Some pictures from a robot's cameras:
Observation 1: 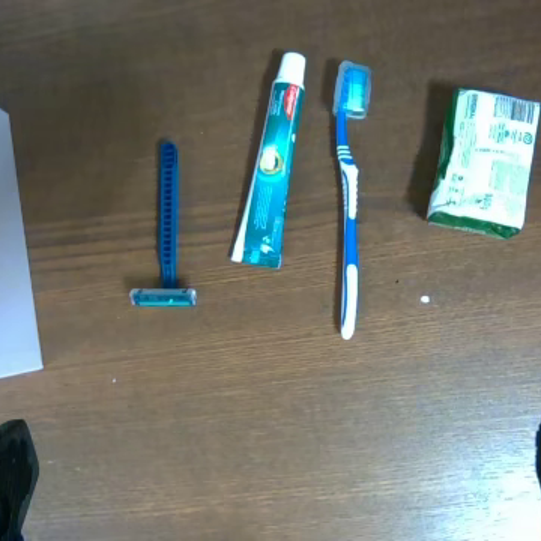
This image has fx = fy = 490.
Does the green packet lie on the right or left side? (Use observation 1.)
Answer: Right
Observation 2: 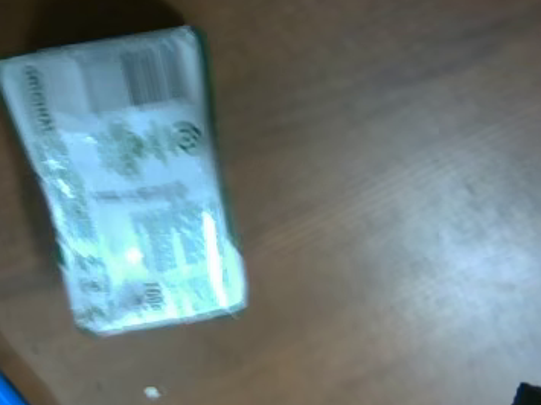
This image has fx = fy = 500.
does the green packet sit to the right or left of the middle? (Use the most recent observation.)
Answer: Left
